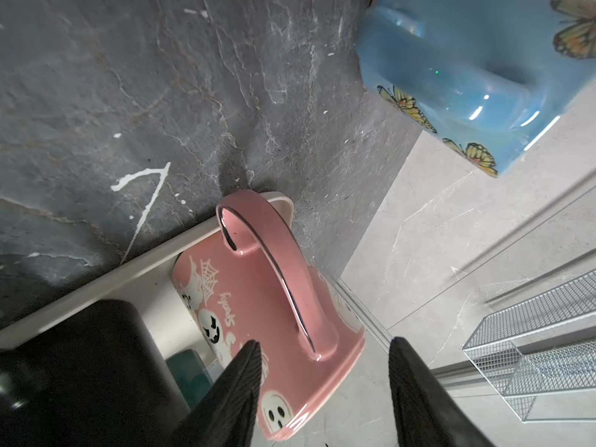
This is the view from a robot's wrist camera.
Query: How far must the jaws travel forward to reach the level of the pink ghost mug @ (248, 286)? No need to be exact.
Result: 53 millimeters
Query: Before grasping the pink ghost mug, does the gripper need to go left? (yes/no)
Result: yes
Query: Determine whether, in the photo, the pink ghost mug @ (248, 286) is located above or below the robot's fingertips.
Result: above
